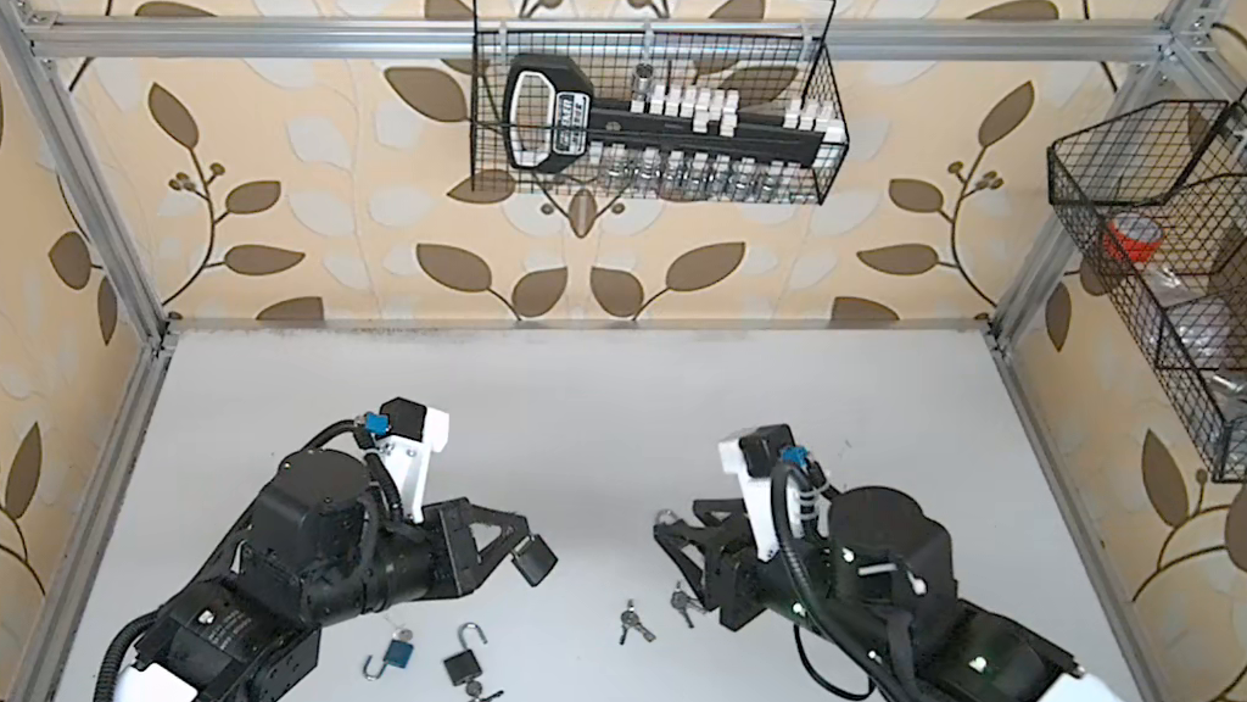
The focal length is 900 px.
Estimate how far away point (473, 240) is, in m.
1.169
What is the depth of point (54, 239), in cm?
105.5
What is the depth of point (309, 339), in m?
1.227
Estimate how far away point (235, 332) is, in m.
1.235
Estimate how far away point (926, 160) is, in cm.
106.1
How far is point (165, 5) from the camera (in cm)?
92.6
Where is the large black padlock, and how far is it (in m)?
(460, 668), 0.916 m
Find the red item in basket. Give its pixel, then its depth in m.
(1133, 237), 0.899 m
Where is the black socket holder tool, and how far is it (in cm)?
(553, 117), 85.7 cm
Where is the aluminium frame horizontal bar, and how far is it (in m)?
(49, 38), 0.929 m
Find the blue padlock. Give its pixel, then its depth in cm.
(398, 653), 92.9 cm
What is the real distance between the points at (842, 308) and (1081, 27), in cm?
42.6
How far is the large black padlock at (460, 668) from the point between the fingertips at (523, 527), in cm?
27.8
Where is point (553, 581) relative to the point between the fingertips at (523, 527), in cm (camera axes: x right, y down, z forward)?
2.4, 4.3, -0.2
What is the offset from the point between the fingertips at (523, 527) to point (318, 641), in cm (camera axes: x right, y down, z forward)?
-12.5, 5.1, -15.7
